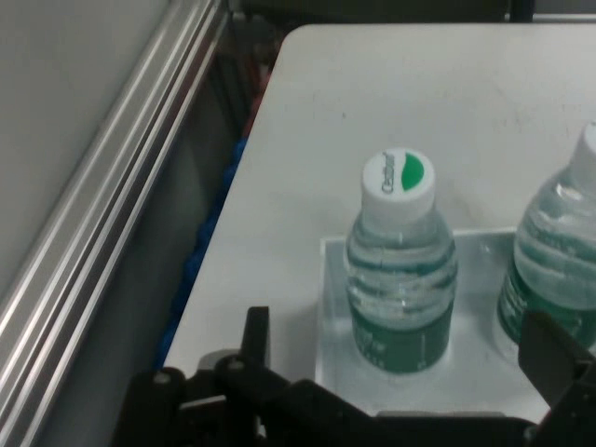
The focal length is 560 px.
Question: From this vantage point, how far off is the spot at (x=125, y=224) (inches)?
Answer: 24.1 inches

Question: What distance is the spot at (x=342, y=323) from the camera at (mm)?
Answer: 412 millimeters

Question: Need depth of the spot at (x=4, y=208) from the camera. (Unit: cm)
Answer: 53.7 centimeters

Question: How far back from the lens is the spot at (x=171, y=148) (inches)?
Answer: 27.6 inches

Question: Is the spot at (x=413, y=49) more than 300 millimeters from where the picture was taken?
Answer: Yes

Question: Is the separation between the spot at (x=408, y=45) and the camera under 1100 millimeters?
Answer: Yes

